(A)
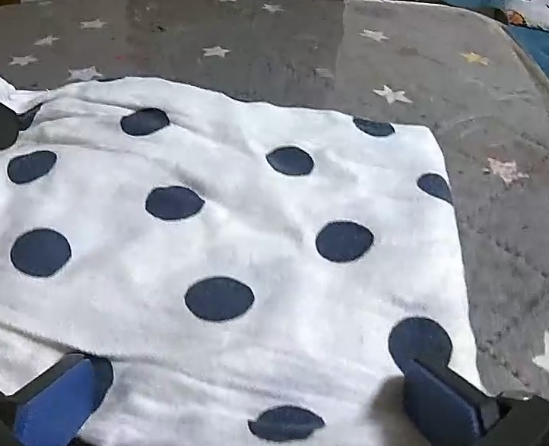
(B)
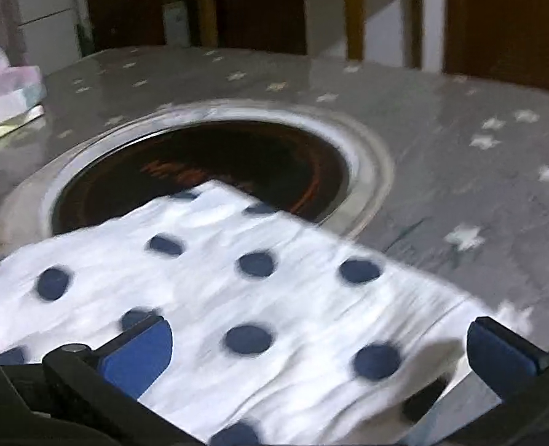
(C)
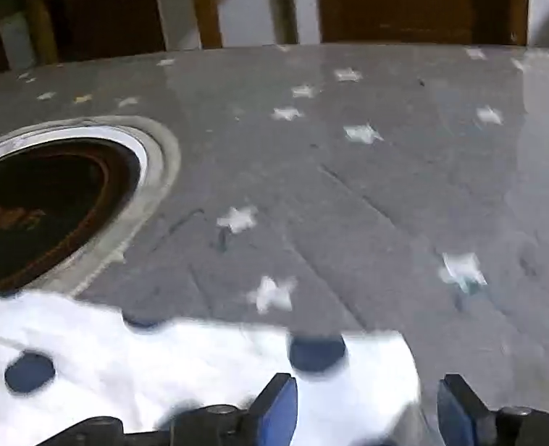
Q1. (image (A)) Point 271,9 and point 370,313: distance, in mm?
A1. Point 271,9 and point 370,313 sit about 378 mm from each other.

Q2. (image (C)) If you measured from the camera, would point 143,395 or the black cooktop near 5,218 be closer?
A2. Between point 143,395 and the black cooktop near 5,218, the one closer to the camera is point 143,395.

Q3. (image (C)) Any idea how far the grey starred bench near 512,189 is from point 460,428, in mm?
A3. The grey starred bench near 512,189 and point 460,428 sit about 204 mm from each other.

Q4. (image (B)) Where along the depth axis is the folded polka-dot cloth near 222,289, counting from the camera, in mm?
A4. From the lens, the folded polka-dot cloth near 222,289 is about 213 mm away.

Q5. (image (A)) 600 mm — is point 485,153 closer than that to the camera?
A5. Yep.

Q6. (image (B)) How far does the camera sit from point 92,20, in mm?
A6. Looking through the camera, point 92,20 is about 3578 mm away.

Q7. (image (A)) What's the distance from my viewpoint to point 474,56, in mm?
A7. The depth of point 474,56 is 389 mm.

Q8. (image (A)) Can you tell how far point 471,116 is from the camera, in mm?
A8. Point 471,116 lies at roughly 307 mm from the camera.

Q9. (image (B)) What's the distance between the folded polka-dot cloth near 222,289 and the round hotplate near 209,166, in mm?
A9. The estimated distance from the round hotplate near 209,166 to the folded polka-dot cloth near 222,289 is 203 mm.

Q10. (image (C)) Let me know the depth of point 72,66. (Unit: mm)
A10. Point 72,66 sits 651 mm from the camera.

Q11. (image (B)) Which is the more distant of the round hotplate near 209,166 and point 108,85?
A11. Measured from the camera, the farther of the round hotplate near 209,166 and point 108,85 is point 108,85.

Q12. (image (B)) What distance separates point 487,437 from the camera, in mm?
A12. Point 487,437 is at a depth of 61 mm.

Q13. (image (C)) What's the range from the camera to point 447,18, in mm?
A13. Point 447,18 lies at roughly 2222 mm from the camera.

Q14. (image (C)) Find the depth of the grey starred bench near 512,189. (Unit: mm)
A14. Measured from the camera, the grey starred bench near 512,189 is 265 mm away.

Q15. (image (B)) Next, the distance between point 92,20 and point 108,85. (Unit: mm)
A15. The distance separating point 92,20 and point 108,85 is roughly 3607 mm.

